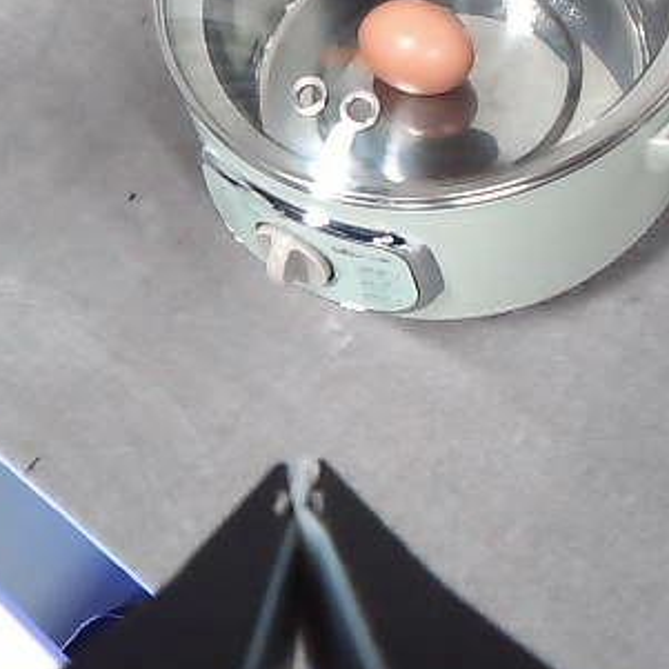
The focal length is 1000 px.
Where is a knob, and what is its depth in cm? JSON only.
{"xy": [292, 263], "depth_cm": 43.7}
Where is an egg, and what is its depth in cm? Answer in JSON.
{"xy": [414, 43], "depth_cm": 46.5}
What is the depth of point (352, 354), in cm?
51.1
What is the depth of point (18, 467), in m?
0.52
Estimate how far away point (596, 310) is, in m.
0.49
